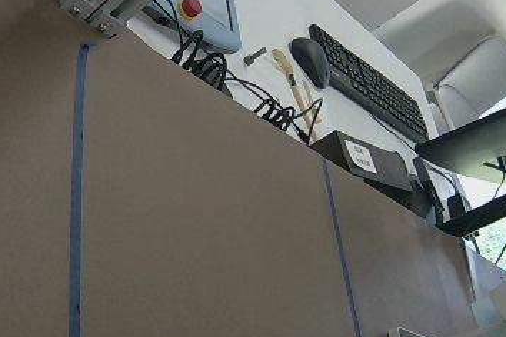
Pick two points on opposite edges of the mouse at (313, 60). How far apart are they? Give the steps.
True size ≈ 10.0 cm
Endpoints: (296, 37), (328, 79)
Apparent size = √((328 - 296)² + (79 - 37)²) = 53 px
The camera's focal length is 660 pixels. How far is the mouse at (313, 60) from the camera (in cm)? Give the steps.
Distance = focal length · true size / apparent size = 660 · 10.0 / 53 = 124.5 cm
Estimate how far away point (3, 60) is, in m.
0.54
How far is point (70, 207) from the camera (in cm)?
52.5
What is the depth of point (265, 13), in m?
1.24
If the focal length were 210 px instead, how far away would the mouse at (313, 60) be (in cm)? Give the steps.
Distance = focal length · true size / apparent size = 210 · 10.0 / 53 = 39.6 cm
